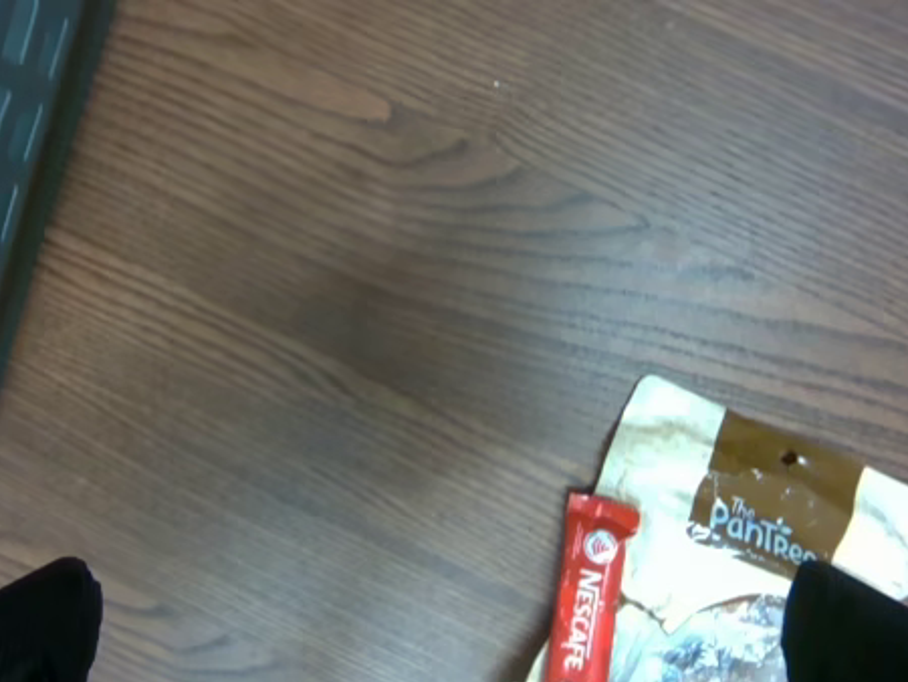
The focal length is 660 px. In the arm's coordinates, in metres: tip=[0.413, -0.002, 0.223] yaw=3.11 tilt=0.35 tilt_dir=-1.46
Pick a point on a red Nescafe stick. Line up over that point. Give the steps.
Red Nescafe stick: pixel (600, 517)
Spot straight below the gripper: (457, 383)
Offset right in the image ≈ 0.068 m
Offset up in the image ≈ -0.061 m
Image right, in the arm's axes = (cos(yaw), sin(yaw)) = (cos(3.11), sin(3.11)) = (-1.000, 0.032)
Image up, in the arm's axes = (-sin(yaw), cos(yaw)) = (-0.032, -1.000)
Move = offset right * image right + offset up * image up = 0.068 * (-1.000, 0.032) + (-0.061) * (-0.032, -1.000) = (-0.066, 0.063) m
Goal = tip + move = (0.413, -0.002) + (-0.066, 0.063) = (0.347, 0.061) m
Length of the move = sqrt((-0.066)^2 + 0.063^2) = 0.091 m
Already lined up (within 0.02 m)? 0.091 >= 0.02, so no
